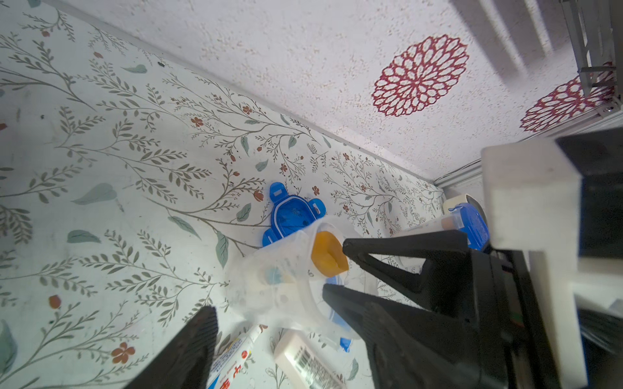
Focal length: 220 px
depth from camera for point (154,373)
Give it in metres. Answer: 0.058
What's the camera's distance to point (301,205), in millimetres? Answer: 340
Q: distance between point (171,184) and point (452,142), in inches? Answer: 27.5
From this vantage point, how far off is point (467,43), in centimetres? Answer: 36.5
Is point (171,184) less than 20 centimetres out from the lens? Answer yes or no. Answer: no
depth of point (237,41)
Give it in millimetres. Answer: 322
